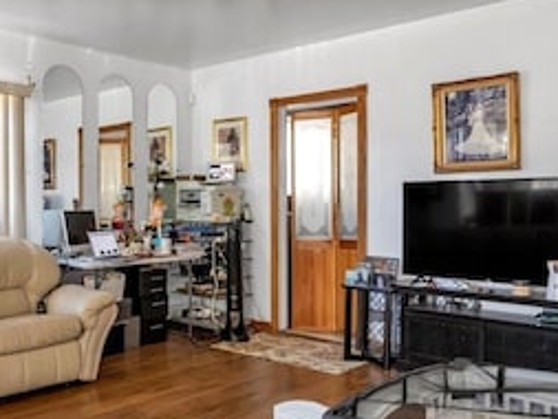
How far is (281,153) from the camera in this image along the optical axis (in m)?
6.10

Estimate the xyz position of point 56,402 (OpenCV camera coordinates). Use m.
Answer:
(-1.36, 1.18, 3.71)

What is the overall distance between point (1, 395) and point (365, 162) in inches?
133

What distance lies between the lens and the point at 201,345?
542cm

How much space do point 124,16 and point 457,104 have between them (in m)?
2.55

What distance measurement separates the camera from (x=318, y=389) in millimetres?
4260

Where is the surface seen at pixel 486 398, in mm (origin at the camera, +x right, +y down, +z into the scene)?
(670, 637, 2332)

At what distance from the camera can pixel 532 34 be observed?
189 inches

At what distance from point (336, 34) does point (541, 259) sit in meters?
2.37

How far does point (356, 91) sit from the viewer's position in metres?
5.56

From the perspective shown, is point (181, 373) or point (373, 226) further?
point (373, 226)

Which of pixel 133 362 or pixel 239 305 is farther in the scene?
pixel 239 305

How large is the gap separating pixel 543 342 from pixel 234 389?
6.29 ft

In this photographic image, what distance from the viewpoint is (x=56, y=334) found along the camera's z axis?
3.92m

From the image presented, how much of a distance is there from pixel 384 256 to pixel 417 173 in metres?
0.71

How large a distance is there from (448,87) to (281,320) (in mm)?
2540

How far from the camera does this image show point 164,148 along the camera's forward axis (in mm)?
6600

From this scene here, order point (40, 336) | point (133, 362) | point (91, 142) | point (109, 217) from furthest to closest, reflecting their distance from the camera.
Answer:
point (109, 217)
point (91, 142)
point (133, 362)
point (40, 336)

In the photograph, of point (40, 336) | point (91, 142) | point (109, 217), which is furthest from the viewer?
point (109, 217)

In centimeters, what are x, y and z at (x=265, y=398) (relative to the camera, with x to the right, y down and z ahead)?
(-11, 117, 400)

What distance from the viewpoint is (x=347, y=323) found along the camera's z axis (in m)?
5.18

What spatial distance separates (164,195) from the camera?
631 centimetres

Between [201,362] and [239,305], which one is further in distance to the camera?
[239,305]
